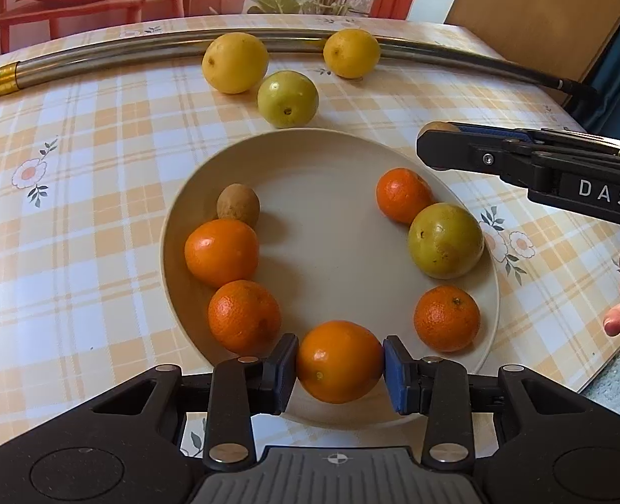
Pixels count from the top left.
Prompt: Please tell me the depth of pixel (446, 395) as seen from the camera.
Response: 8.0 cm or so.

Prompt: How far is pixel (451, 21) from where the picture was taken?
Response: Roughly 63.9 cm.

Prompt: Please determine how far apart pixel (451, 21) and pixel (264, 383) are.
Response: approx 80.9 cm

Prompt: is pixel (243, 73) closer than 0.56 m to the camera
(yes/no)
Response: yes

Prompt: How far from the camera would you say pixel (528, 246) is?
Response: The camera is 27.5 cm from pixel (528, 246).

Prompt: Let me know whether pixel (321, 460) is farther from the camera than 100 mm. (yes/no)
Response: no

